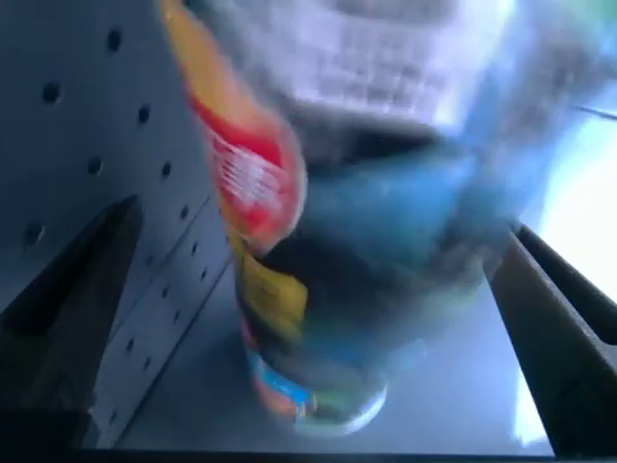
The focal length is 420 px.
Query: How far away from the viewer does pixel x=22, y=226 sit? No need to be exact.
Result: 10 centimetres
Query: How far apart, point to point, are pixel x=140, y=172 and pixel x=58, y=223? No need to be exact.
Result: 3 centimetres
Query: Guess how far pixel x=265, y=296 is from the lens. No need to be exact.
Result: 9 centimetres
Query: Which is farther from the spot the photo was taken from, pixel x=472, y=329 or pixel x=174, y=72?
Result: pixel x=472, y=329
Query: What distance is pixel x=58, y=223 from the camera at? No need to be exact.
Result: 10 centimetres
